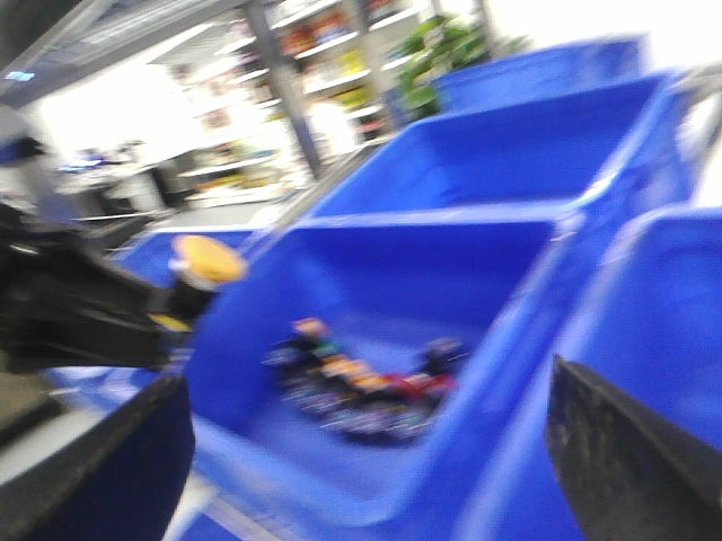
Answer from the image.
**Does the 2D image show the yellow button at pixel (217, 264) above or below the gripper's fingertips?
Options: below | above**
above

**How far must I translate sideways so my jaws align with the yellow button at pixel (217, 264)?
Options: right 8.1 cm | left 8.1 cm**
left 8.1 cm

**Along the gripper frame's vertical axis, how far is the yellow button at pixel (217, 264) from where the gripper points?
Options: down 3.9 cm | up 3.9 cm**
down 3.9 cm

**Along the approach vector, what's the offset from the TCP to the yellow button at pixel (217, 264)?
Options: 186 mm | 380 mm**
186 mm

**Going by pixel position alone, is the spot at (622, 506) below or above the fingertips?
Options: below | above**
below

